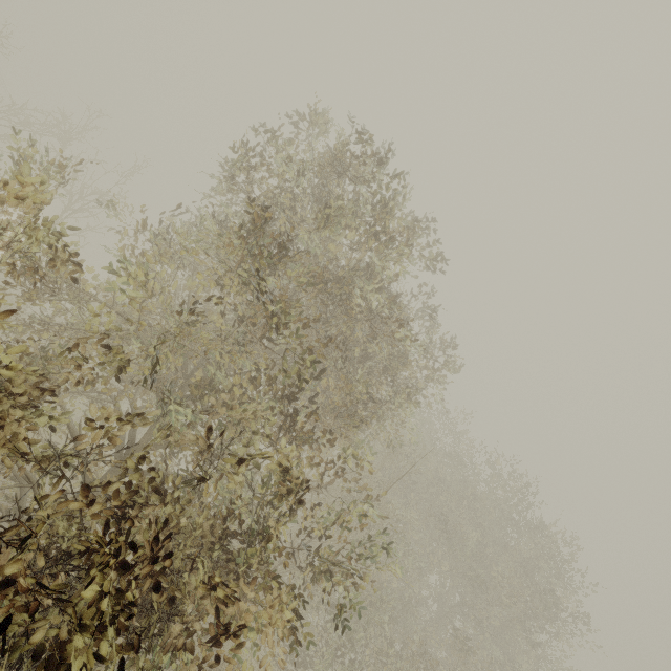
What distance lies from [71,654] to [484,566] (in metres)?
16.3

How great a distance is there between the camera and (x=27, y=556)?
2.75 meters

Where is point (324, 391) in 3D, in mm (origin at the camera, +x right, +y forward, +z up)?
(-264, 8031, -1343)

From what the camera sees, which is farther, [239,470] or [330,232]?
[330,232]

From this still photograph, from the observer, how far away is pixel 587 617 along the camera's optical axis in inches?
498

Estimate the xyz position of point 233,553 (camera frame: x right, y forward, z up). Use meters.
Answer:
(-1.36, 4.48, -2.90)

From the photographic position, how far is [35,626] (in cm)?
214

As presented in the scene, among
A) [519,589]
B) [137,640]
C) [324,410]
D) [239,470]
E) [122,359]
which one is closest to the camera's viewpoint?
[137,640]

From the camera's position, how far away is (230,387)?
5.62 metres

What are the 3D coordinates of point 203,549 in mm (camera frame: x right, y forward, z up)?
(-1694, 4320, -2761)

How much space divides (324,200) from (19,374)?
5.70 metres

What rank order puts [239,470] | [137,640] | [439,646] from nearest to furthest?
[137,640], [239,470], [439,646]

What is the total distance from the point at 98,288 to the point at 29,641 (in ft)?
20.1

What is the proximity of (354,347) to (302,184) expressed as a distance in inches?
130

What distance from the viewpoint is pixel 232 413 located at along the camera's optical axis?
430 centimetres

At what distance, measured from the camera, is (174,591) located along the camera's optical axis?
3164 millimetres

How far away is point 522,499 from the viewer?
13.9 m

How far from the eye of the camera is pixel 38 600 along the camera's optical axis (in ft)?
6.14

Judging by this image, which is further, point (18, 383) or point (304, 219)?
point (304, 219)

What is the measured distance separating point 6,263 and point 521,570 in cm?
1810

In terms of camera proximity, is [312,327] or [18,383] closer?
[18,383]

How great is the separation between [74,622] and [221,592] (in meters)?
1.27

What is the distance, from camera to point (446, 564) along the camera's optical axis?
12.8m
